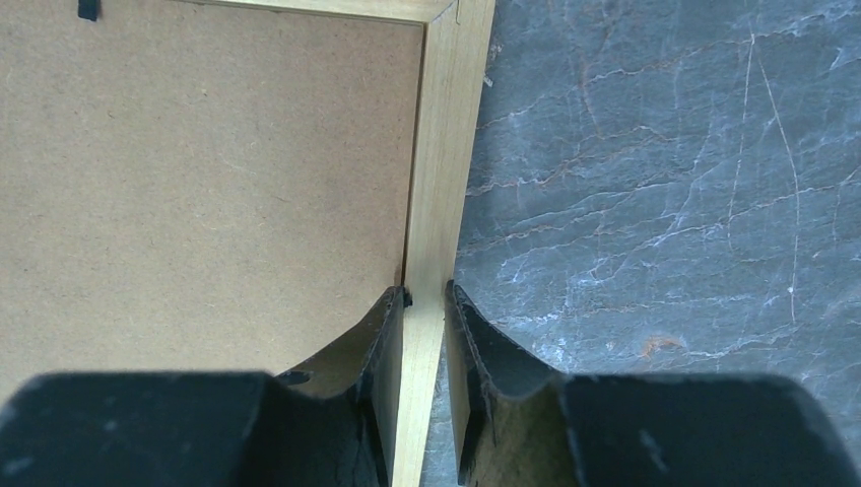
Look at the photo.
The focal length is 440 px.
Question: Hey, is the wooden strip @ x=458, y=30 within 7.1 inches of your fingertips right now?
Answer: yes

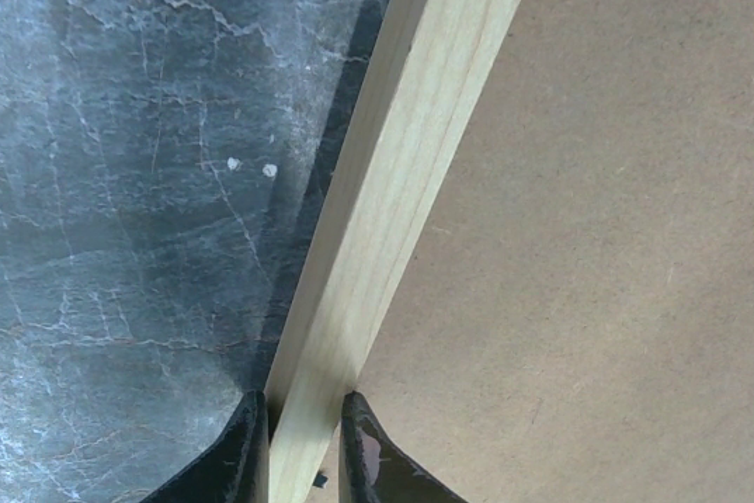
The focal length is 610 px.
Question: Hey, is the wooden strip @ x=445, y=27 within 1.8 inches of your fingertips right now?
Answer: no

